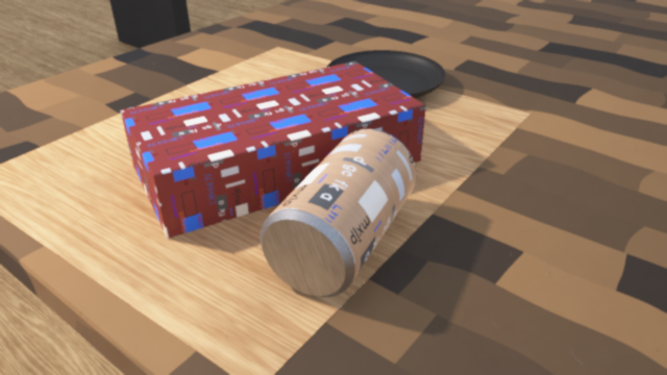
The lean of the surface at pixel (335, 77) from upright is 90°.
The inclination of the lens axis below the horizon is 34°.
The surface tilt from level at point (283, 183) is 90°.
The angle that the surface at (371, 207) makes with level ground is 55°.
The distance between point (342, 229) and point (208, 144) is 5.7 inches.
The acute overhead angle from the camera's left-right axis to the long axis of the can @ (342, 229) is 64°.
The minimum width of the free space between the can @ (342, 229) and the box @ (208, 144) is 0.3 inches.
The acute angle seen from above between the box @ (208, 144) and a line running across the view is 29°.
